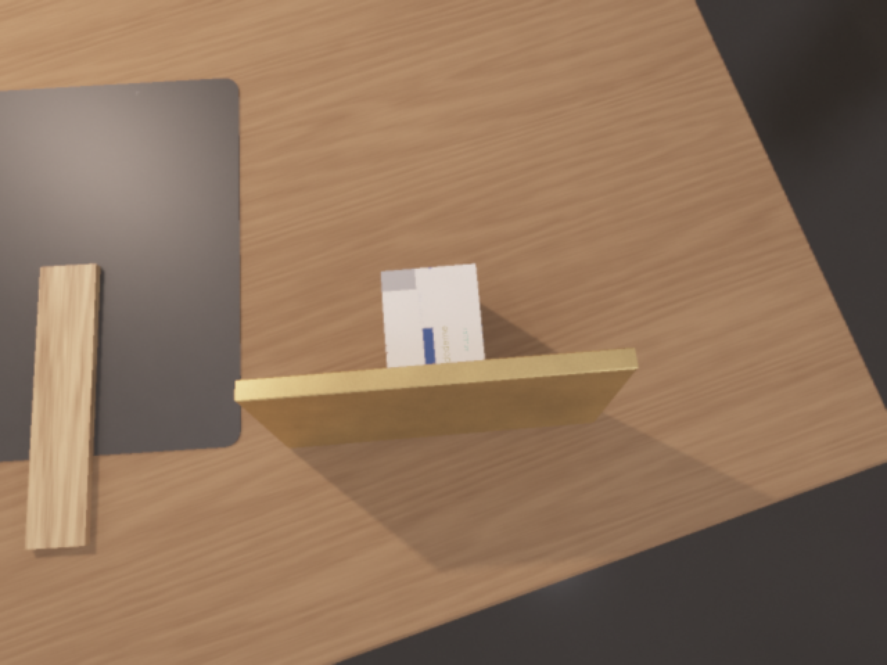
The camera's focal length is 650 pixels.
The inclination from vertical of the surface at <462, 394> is 11 deg.
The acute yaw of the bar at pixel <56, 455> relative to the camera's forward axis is 4 deg.
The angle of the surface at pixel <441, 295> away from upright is 90 deg.
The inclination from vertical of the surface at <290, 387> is 79 deg.
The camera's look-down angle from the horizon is 79 deg.
